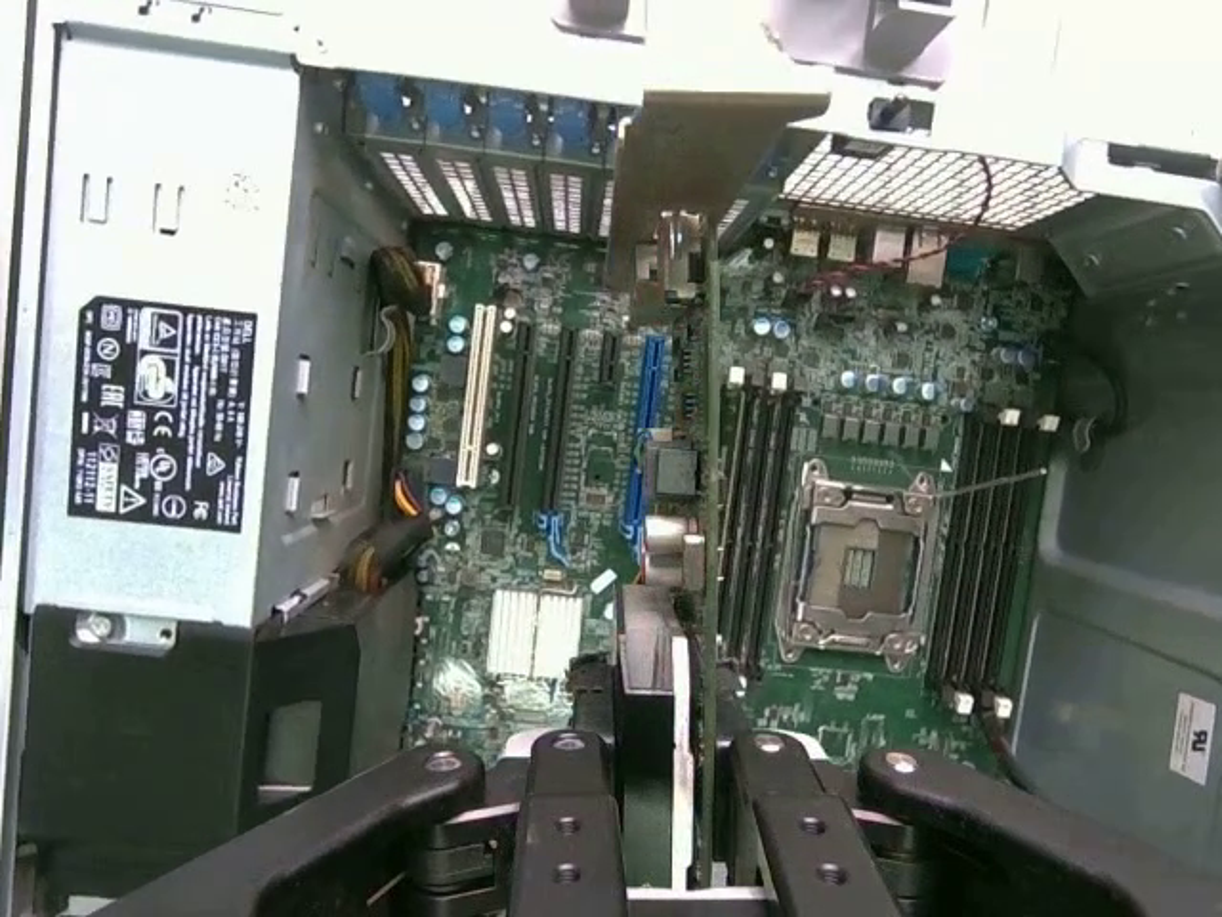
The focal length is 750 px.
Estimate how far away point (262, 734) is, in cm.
23.2
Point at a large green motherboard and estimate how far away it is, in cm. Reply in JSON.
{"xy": [863, 373], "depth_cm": 37.2}
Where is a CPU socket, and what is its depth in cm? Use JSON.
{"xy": [860, 539], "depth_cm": 37.5}
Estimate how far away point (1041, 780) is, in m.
0.360
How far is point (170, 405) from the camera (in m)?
0.217
